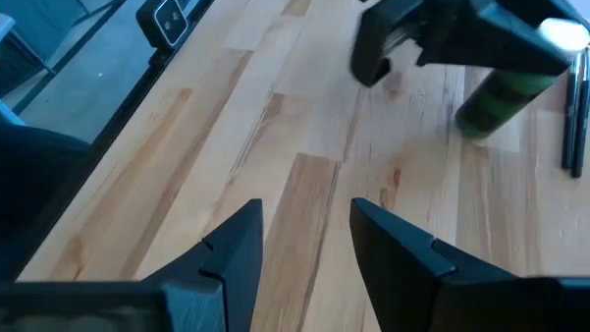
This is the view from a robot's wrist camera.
How should the jaws travel relative to themselves to get to the white cap at 564,32?
Answer:
15.3 cm right, 5.8 cm up and 10.0 cm forward from the fingertips.
how far from the green paint bottle at 508,89 are the gripper tips right now
Answer:
approx 19.1 cm
